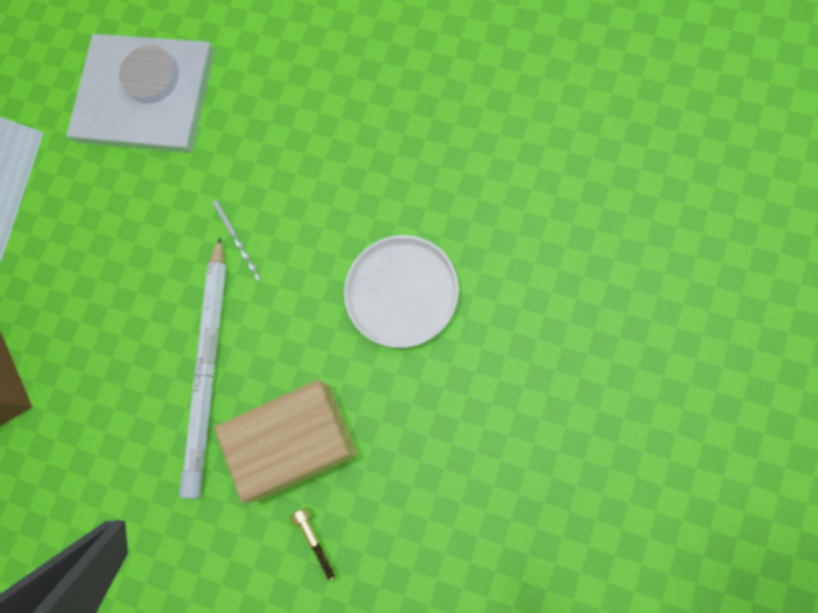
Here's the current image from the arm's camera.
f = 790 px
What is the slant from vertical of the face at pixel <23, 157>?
51°.
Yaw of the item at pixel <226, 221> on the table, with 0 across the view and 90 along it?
59°.
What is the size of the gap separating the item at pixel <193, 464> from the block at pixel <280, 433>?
1.1 cm.
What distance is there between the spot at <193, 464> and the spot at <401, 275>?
14.5 cm.
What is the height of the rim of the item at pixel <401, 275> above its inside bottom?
0.7 cm.
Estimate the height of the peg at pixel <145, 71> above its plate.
0.8 cm.
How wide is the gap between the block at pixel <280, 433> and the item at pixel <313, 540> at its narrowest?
1.3 cm.
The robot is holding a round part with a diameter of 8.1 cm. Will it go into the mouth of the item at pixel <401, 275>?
No.
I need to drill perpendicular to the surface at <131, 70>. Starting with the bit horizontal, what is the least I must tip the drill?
90°.
